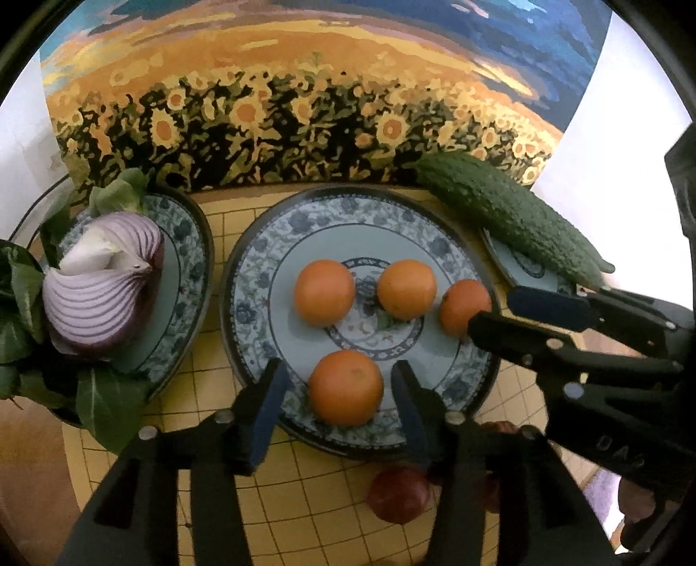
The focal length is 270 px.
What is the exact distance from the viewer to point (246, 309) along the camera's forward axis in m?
0.138

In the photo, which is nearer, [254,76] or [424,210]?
[254,76]

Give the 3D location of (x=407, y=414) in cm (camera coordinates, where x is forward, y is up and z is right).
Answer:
(9.1, -4.4, 2.7)

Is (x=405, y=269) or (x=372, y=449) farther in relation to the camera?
(x=405, y=269)

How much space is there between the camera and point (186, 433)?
66mm

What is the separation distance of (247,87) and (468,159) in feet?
0.599

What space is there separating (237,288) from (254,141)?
113 mm

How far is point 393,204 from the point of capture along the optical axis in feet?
0.620

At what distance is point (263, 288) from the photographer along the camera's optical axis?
14.9 cm

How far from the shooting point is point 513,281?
180mm

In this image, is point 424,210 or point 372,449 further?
point 424,210

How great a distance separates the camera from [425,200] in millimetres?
221

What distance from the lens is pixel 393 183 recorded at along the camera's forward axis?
0.226m

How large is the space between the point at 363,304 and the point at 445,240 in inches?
3.35

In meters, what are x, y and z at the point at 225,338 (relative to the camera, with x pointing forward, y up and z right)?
(0.122, -0.020, -0.054)

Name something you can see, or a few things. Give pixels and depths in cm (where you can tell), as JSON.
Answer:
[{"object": "sunflower painting", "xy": [304, 109], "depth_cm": 15.2}, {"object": "orange", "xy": [463, 307], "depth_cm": 13.8}, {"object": "cut red onion", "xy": [102, 296]}]

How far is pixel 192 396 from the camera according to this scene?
0.123 meters

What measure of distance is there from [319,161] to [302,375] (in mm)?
161
